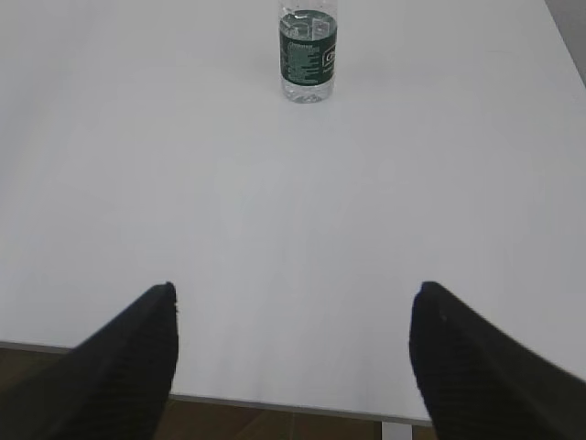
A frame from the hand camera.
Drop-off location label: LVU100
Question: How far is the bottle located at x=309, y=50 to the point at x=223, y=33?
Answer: 7.5 inches.

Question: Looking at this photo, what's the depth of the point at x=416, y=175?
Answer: 17.4 inches.

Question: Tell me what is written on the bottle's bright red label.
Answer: The bottle's label is dark green with pale lettering, not bright red.

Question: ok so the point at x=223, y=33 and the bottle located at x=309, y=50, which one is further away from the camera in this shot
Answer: The point at x=223, y=33.

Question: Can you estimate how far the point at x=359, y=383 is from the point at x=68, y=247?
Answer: 10.5 inches.

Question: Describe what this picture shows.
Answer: A clear plastic bottle with a dark green label stands near the far edge of a plain white table, with two dark gripper fingers in the foreground.

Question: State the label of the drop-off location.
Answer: LVU100

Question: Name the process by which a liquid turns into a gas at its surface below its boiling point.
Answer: Evaporation

